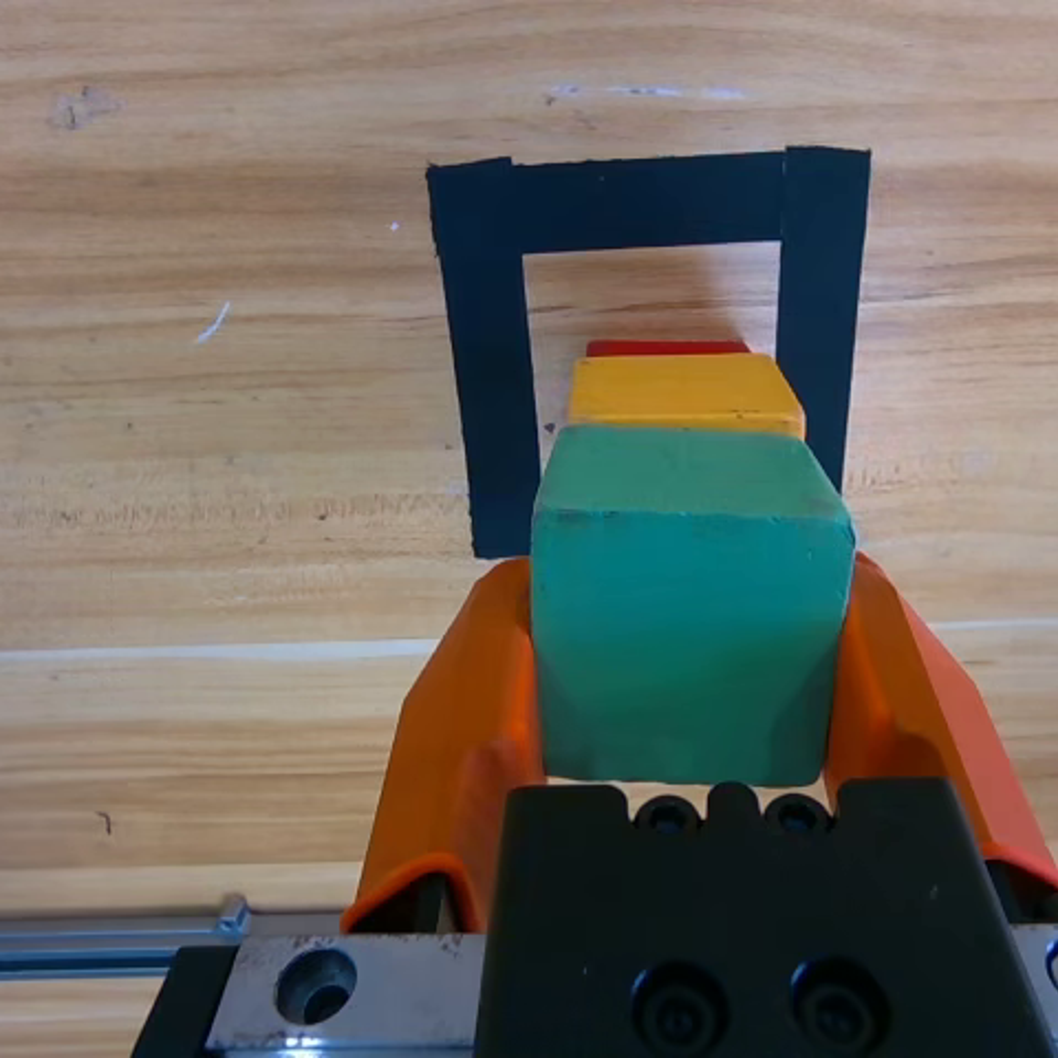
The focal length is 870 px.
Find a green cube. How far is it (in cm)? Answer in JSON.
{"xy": [684, 629], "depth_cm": 11.3}
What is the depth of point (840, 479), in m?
0.235
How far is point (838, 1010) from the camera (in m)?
0.063
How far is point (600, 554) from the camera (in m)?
0.110
